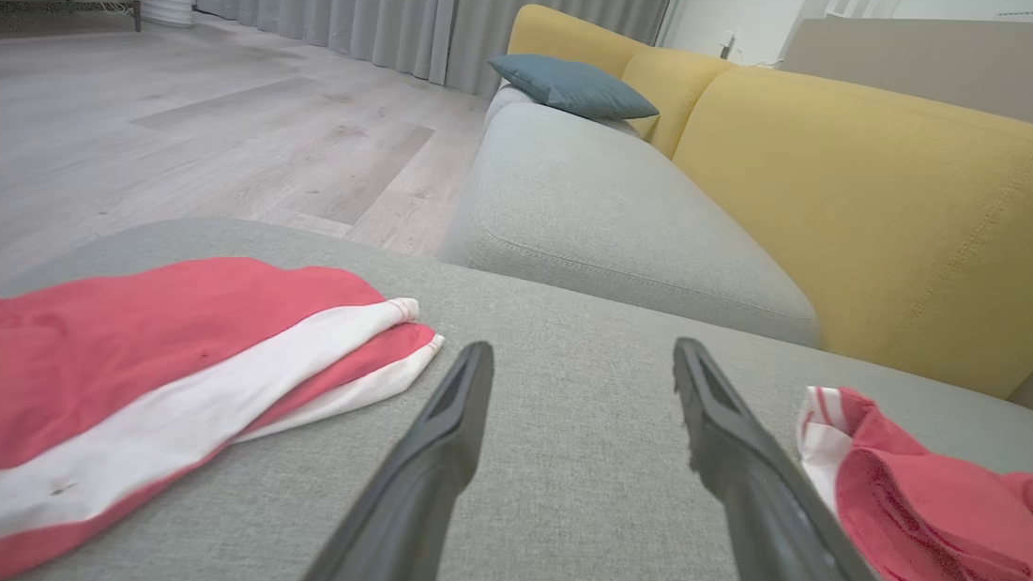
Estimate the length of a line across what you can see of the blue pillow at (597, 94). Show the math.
Physical size ≈ 64.4 cm
Endpoints: (490, 60), (657, 113)
Size in pixels = √((657 - 490)² + (113 - 60)²) = 175 px
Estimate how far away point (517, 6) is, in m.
3.104
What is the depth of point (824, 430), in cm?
27.1
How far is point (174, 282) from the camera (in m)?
0.221
